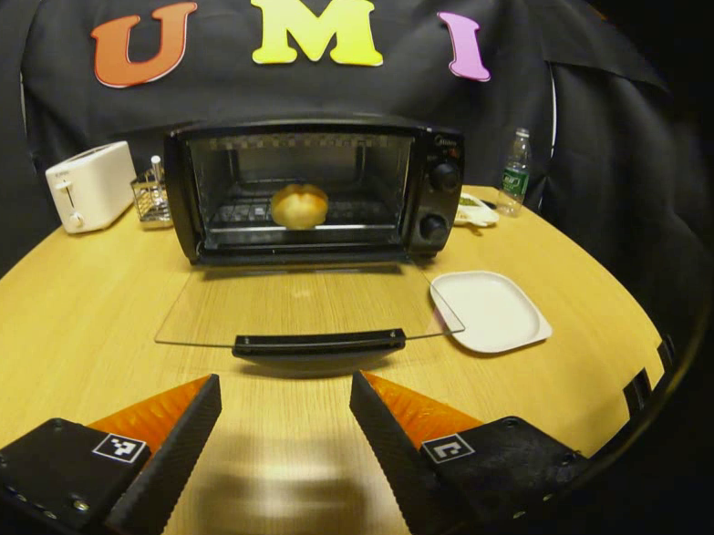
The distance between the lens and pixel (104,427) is 61 mm.
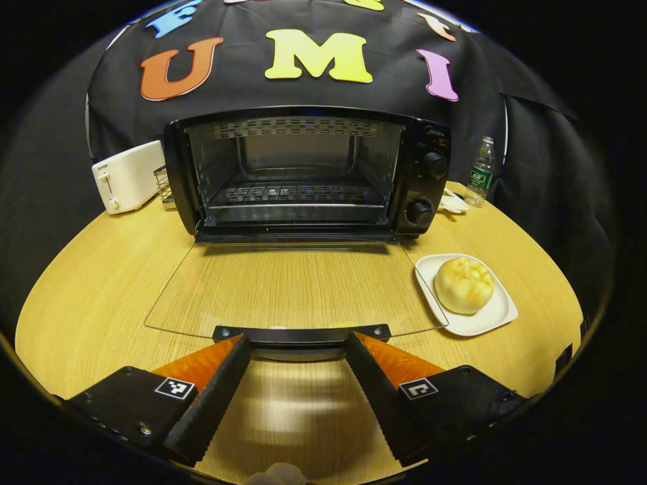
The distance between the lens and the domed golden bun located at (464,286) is 195 mm.
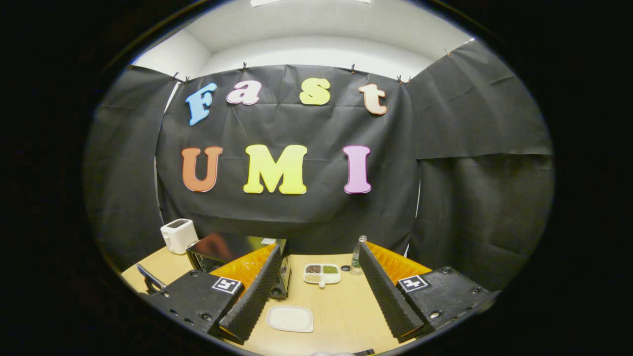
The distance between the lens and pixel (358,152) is 884 mm.
